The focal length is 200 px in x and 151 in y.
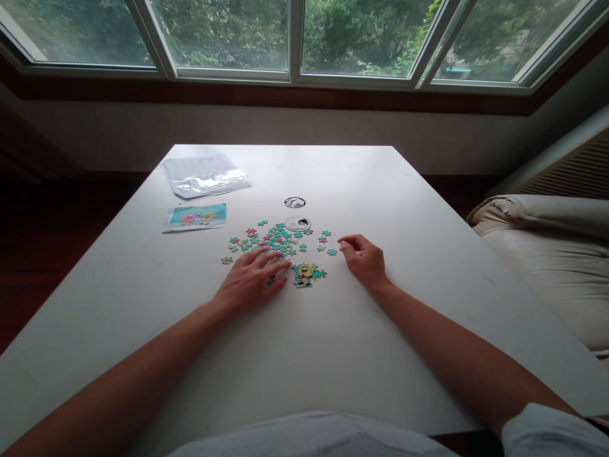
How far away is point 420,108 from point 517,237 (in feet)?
4.19

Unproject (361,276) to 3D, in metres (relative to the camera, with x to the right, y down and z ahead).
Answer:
(0.101, 0.113, 0.352)

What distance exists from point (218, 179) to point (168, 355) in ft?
1.86

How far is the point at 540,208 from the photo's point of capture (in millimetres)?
1029

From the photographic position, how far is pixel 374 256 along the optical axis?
36.1 centimetres

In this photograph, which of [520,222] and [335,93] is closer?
[520,222]

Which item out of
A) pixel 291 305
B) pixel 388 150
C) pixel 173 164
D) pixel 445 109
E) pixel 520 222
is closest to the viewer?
pixel 291 305

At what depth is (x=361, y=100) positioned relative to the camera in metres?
1.30

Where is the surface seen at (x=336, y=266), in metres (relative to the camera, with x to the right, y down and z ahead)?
(0.066, 0.106, 0.421)

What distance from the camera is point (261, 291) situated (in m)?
0.33

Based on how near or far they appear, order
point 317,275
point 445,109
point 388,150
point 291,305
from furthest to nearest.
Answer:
1. point 445,109
2. point 388,150
3. point 317,275
4. point 291,305

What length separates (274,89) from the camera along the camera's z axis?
1.22 meters

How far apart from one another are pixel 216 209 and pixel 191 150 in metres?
0.45

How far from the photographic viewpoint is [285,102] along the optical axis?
1314 mm

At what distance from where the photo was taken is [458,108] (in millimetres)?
1409

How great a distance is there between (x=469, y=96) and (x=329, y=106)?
89.6 cm

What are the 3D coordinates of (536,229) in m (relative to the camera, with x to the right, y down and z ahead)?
(1.227, 0.006, 1.084)

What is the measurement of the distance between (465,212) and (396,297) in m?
2.65

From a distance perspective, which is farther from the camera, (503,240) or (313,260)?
(503,240)

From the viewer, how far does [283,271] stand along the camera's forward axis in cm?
41.0

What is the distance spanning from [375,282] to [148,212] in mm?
588

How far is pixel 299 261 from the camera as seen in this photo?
1.393 ft

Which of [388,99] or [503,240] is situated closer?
[503,240]
